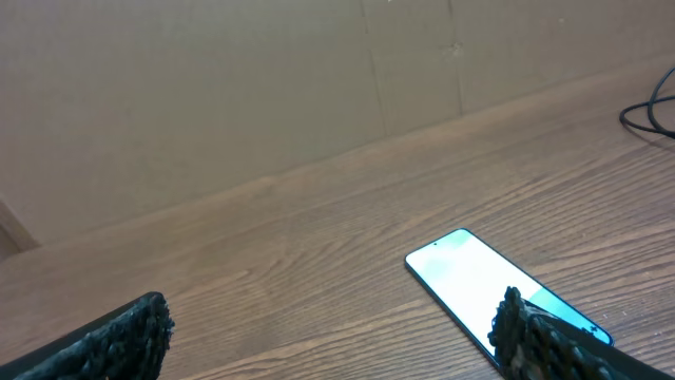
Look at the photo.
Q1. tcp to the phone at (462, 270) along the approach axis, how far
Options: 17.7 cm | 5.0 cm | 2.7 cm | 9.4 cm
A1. 17.7 cm

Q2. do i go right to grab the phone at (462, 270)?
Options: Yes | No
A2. Yes

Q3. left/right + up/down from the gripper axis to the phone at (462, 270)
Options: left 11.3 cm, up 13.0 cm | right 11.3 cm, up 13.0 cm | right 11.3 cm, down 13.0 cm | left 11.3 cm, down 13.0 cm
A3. right 11.3 cm, down 13.0 cm

